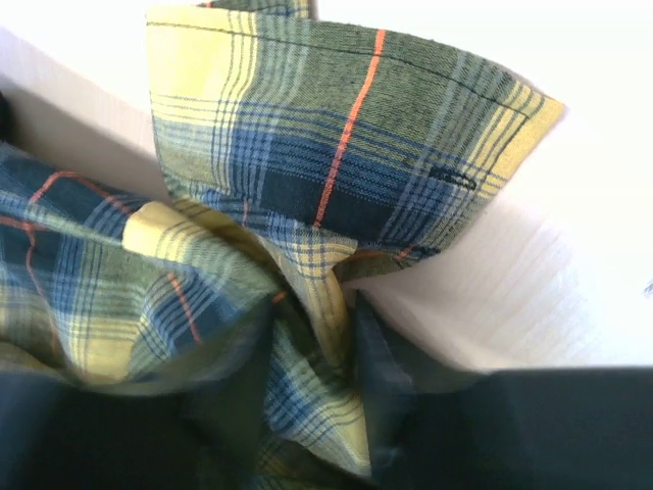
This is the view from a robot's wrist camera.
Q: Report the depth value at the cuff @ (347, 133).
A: Approx. 10.8 centimetres.
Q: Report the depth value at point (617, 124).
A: Approx. 10.2 centimetres.
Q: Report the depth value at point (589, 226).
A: Approx. 11.4 centimetres.
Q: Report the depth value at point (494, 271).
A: Approx. 13.3 centimetres.
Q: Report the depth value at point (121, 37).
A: Approx. 16.6 centimetres.
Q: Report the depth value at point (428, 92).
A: Approx. 10.5 centimetres.
